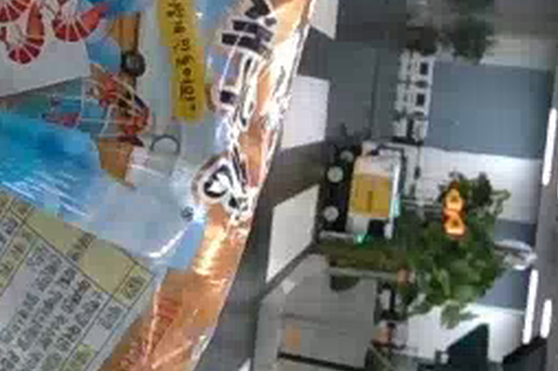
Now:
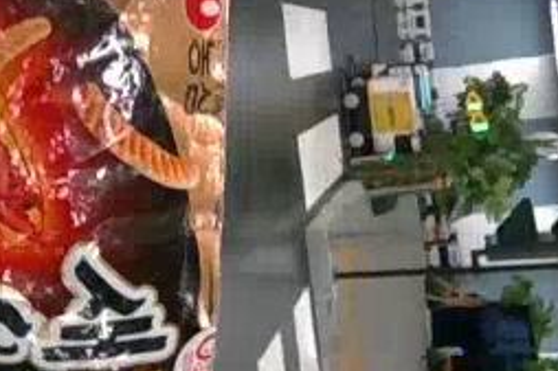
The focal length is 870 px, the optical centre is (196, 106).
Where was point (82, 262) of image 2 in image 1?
out of view
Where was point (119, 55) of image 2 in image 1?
out of view
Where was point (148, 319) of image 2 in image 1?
out of view
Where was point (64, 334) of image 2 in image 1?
out of view
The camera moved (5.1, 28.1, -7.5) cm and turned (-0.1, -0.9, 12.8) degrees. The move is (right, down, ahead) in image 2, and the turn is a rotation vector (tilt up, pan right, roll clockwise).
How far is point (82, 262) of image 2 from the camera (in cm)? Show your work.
In image 1: out of view, so can't triangulate
Depth: about 26.9 cm
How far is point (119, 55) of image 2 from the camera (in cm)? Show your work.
In image 1: out of view, so can't triangulate
Depth: about 26.9 cm
